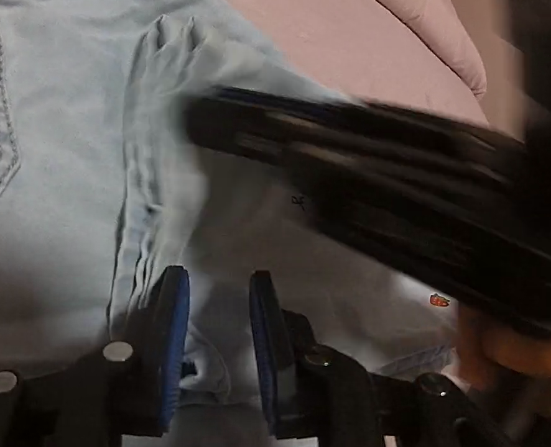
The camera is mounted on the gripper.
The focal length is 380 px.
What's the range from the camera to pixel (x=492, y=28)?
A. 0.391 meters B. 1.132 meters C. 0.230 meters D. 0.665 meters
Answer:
B.
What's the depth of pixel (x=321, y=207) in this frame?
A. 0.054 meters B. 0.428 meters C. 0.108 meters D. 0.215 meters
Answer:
C.
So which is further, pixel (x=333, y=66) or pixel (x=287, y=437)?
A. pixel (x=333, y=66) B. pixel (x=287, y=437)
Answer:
A.
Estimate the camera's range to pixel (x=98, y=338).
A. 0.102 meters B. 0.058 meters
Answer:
A.
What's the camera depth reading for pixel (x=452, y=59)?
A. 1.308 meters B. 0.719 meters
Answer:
B.
